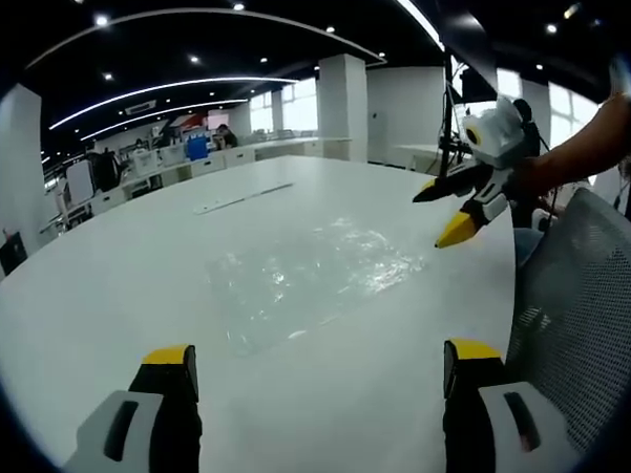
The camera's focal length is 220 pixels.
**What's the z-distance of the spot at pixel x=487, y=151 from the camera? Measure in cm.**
18.9 cm.

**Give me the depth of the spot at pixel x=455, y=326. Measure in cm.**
17.2 cm.

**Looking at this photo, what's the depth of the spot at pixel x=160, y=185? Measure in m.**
3.389 m.

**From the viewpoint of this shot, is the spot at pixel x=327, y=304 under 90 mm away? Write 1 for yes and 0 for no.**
0

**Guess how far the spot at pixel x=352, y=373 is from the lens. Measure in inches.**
5.7 in.

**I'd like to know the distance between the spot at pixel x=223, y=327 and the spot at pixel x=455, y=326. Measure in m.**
0.227 m.

